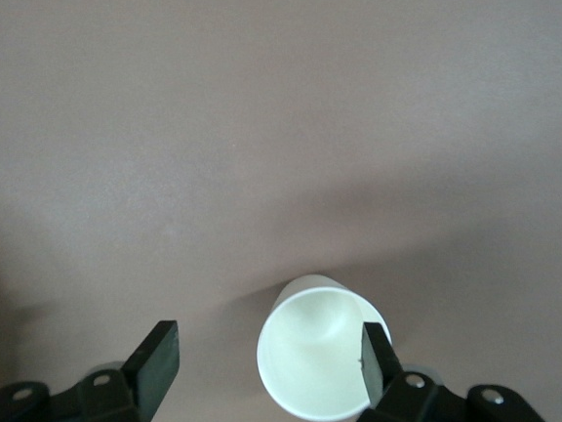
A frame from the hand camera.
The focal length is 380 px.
Please say if the cup at (310, 337) is on the left or right of the tool.
Right.
Along the gripper's pointing direction, how far is the fingertip plane from the cup at (310, 337)? [cm]
The cup at (310, 337): 12 cm.
